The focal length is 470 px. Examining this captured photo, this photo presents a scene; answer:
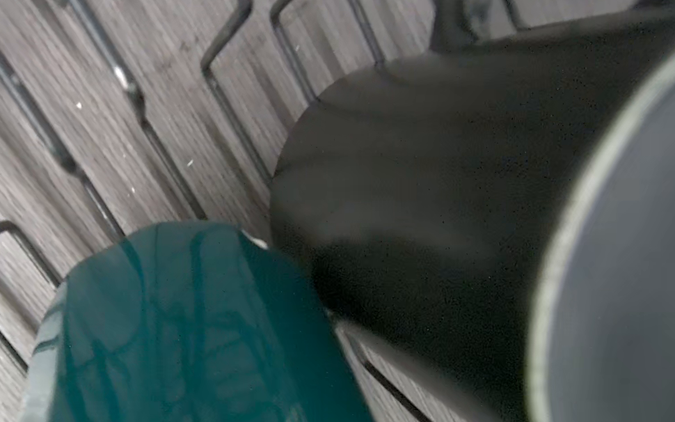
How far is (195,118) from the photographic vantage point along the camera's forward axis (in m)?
0.17

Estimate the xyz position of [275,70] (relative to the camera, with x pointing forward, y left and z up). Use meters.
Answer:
(0.177, 0.024, 0.047)

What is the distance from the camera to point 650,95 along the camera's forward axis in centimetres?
7.9

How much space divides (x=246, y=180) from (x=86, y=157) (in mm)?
59

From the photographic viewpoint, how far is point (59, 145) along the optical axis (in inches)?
5.69

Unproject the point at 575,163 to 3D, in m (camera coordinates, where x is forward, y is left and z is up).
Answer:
(0.080, -0.031, 0.006)

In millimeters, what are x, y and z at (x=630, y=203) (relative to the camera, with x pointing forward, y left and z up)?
(82, -38, 0)

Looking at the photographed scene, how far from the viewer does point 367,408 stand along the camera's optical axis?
3.48 inches

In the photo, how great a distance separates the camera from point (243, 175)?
0.580ft

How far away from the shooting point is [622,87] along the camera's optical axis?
81 millimetres

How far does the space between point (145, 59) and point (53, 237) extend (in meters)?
0.07

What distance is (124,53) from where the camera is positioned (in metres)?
0.15

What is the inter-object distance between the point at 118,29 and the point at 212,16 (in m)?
0.03

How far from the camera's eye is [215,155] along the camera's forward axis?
171mm

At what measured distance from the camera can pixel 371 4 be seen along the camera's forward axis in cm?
19.2
